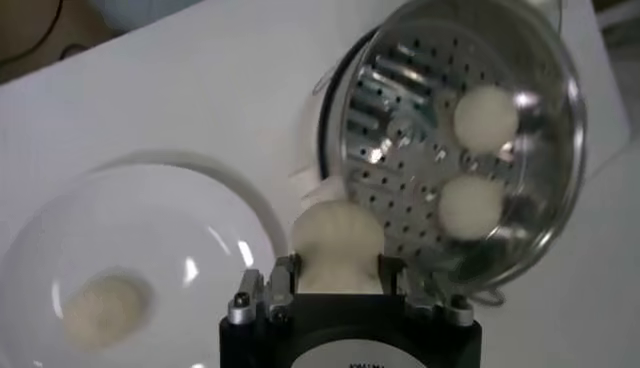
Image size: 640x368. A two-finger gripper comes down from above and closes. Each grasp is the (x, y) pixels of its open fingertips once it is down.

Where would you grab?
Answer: [[446, 235], [484, 174]]

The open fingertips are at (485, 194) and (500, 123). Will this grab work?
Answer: No

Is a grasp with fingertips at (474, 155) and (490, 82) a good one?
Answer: Yes

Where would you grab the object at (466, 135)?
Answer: [[484, 81], [485, 156]]

